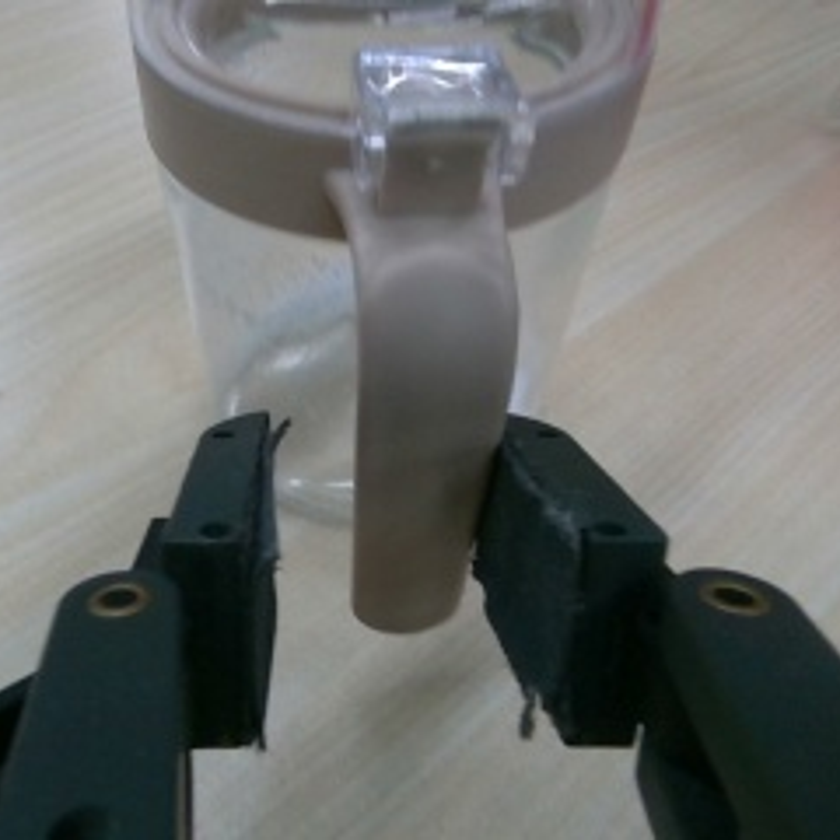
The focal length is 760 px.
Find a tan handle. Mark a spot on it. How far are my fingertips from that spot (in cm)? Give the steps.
Where the fingertips would meet: at (383, 470), depth ≈ 11.4 cm
Tan handle: at (435, 267), depth ≈ 7.8 cm
Forward = object depth − fingertip depth = 7.8 − 11.4 = -3.6 cm
Right of the fingertips ≈ 0.2 cm
Down from the fingertips ≈ -2.3 cm
Straight-line distance = √(forward² + right² + down²) = √((-3.6)² + 0.2² + (-2.3)²) = 4.3 cm
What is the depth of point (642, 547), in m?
0.07
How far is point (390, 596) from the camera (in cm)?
10.1
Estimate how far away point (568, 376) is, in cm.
19.0
